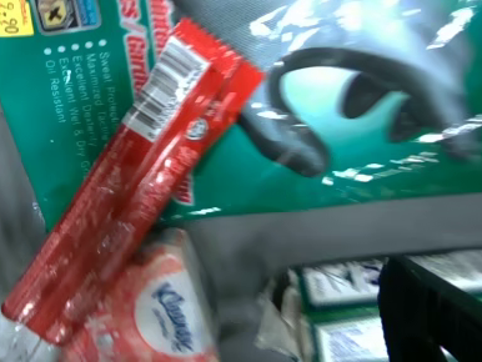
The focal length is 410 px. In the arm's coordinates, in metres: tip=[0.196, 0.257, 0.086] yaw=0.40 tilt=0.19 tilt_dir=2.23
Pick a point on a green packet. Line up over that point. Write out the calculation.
Green packet: at (401, 13)
Where the gripper would land: (186, 192)
Error right in the image ~ 0.066 m
Error up in the image ~ 0.062 m
Image right, in the arm's axes = (cos(yaw), sin(yaw)) = (cos(0.40), sin(0.40)) = (0.921, 0.389)
Image up, in the arm's axes = (-sin(yaw), cos(yaw)) = (-0.389, 0.921)
Move = error right * image right + error up * image up = 0.066 * (0.921, 0.389) + 0.062 * (-0.389, 0.921) = (0.037, 0.083) m
New position = tip + move = (0.196, 0.257) + (0.037, 0.083) = (0.233, 0.340) m
Distance to move = sqrt(0.037**2 + 0.083**2) = 0.091 m
Lined up already (within 0.02 m)? 0.091 >= 0.02, so no
